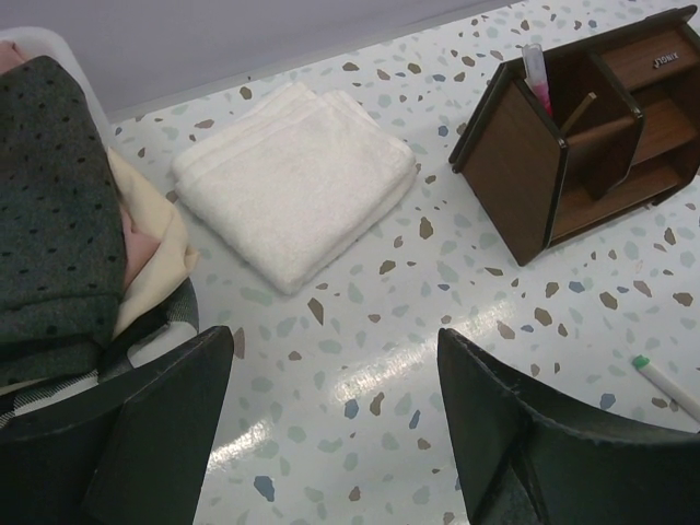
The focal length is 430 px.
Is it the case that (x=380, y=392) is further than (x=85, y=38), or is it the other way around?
(x=85, y=38)

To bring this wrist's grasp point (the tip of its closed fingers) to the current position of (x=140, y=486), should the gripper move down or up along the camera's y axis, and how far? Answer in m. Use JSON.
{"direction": "down", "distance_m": 0.019}

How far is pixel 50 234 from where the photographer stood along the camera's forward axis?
0.253 meters

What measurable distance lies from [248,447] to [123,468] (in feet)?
0.940

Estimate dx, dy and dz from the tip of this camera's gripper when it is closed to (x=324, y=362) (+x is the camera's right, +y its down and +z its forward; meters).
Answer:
(-0.020, 0.059, 0.221)

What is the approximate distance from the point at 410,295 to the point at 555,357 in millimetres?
141

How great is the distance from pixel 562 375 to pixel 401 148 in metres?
0.253

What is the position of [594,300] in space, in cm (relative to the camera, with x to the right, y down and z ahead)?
(22.9, 3.3, 40.8)

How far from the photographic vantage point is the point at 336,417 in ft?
1.155

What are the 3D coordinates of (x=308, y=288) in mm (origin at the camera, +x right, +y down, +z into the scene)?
(-44, 21, 395)

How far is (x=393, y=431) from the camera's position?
1.150 ft

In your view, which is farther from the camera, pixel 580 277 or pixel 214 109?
pixel 214 109

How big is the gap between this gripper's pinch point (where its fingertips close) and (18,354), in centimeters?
16.3

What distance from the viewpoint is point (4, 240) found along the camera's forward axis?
0.803ft

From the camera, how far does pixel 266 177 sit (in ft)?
1.327

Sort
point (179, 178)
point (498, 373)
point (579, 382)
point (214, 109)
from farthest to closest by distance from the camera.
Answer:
point (214, 109) → point (179, 178) → point (579, 382) → point (498, 373)

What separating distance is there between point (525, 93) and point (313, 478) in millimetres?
342

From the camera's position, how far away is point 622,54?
1.168 ft

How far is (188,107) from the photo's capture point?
471mm

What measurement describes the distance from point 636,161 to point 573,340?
168mm

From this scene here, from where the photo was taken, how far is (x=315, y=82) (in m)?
0.497

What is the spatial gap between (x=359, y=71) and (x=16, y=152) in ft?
1.166

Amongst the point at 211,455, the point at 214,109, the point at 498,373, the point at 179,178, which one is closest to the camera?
the point at 498,373

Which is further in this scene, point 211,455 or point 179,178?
point 179,178

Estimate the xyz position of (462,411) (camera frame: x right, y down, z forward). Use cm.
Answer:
(2.9, 4.0, 11.6)

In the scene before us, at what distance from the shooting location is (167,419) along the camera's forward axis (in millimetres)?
96

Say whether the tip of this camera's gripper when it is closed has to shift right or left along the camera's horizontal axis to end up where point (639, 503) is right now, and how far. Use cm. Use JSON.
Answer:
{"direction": "right", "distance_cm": 4.2}
